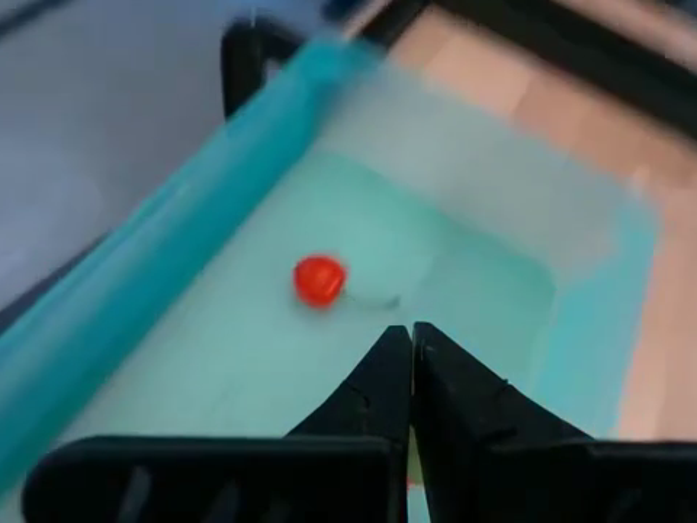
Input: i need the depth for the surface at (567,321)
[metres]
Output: Its depth is about 0.247 metres.
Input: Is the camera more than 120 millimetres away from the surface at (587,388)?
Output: Yes.
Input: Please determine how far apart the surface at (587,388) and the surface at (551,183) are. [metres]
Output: About 0.127 metres, straight-line.
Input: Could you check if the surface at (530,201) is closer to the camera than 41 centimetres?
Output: Yes.
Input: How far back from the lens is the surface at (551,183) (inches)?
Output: The camera is 11.4 inches from the surface at (551,183).
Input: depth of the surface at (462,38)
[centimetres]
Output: The surface at (462,38) sits about 34.6 centimetres away.
